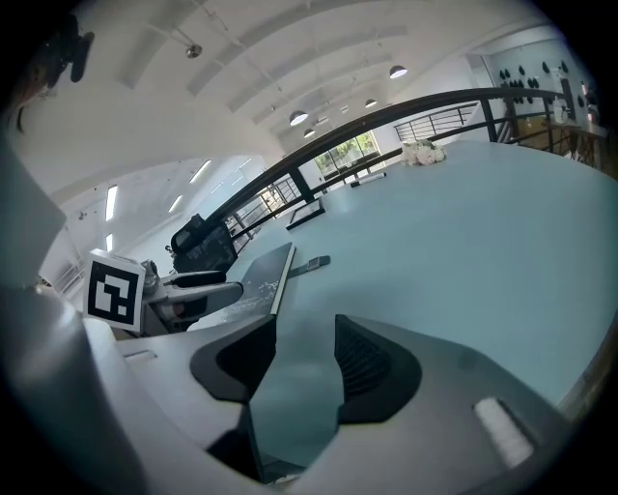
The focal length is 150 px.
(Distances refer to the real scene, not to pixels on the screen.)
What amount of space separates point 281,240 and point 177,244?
0.928 m

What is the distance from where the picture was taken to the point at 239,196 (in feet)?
2.751

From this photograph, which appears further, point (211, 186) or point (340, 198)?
point (211, 186)

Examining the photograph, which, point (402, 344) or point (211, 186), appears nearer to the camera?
point (402, 344)

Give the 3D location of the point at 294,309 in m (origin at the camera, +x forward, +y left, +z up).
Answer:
(0.197, 0.020, -0.094)

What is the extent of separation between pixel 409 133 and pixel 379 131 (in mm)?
1151

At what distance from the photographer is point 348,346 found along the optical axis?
2.93 inches

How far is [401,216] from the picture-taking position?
0.242 m

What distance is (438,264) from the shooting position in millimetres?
132

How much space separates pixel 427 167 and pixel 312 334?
1.792 ft

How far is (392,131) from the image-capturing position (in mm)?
4170

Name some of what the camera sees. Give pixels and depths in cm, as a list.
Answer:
- notebook [260, 280]: 29.2 cm

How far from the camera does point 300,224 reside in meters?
0.503

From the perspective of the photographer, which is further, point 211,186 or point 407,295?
point 211,186

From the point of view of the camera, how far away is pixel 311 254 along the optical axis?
30.1 centimetres

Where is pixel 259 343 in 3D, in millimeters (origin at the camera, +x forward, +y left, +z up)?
(74, 29, -59)

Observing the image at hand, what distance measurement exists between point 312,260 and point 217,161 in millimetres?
5352

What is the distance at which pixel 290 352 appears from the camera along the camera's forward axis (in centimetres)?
14.2
